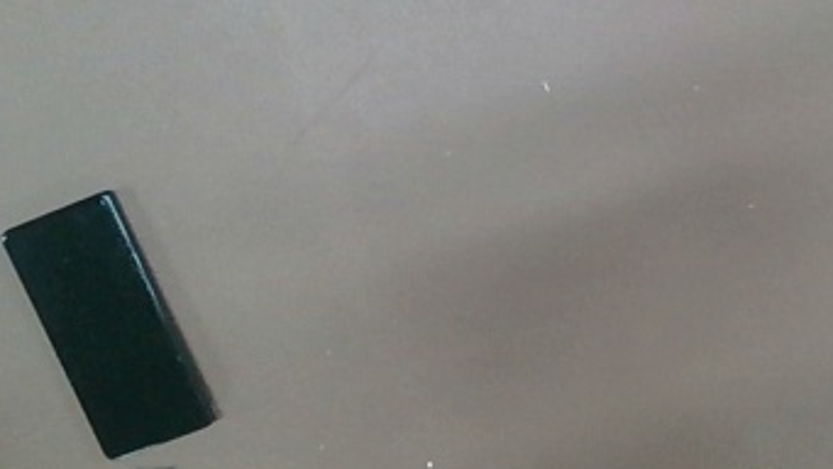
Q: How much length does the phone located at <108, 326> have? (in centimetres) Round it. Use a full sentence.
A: The longest measurement of the phone located at <108, 326> is around 16 cm.
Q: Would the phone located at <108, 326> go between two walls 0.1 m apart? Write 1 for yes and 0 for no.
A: 1
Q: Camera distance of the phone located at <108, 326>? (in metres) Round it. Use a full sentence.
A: In camera coordinates, the phone located at <108, 326> has a depth of 0.58 m.
